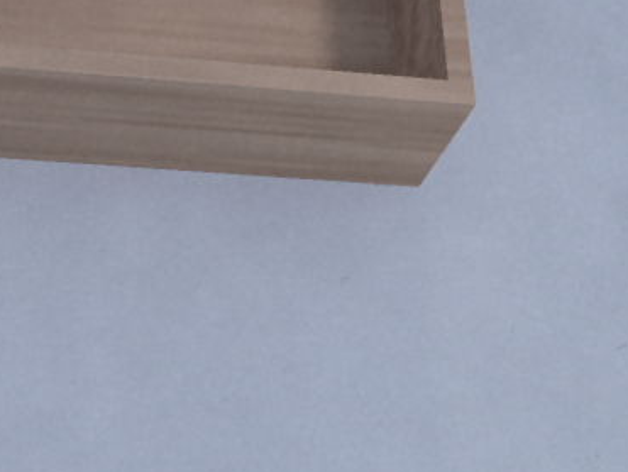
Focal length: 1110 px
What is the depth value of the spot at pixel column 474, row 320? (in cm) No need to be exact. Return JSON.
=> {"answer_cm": 25}
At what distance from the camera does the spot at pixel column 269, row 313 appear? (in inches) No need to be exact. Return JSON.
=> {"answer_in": 9}
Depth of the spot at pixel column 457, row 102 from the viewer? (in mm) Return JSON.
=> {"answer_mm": 226}
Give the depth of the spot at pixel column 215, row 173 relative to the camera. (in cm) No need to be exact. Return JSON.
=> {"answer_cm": 25}
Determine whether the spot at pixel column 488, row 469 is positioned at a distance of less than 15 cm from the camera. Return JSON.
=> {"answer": false}
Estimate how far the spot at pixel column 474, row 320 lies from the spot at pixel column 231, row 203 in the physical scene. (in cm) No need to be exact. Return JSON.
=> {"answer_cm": 6}
